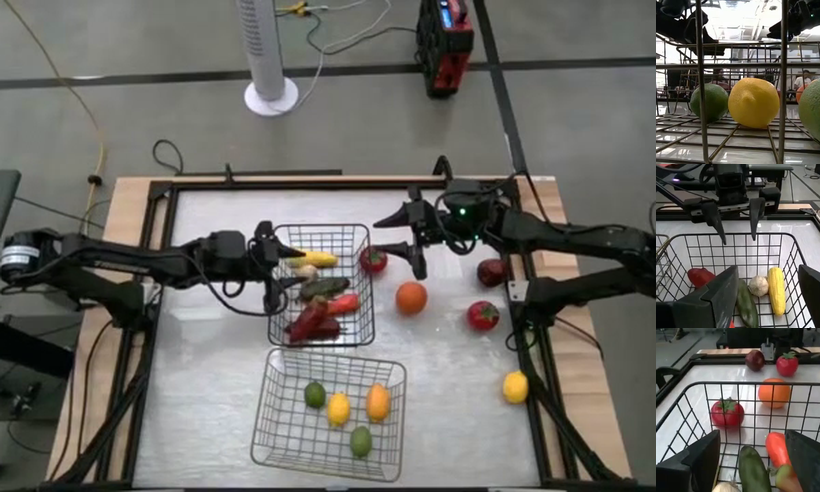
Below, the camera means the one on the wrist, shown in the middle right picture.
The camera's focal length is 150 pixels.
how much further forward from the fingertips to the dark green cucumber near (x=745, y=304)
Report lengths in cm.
Around 15.5 cm.

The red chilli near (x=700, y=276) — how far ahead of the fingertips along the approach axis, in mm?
Around 191 mm.

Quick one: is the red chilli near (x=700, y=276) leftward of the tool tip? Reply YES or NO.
YES.

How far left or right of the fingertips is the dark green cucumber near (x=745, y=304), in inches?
Left 1.2 in.

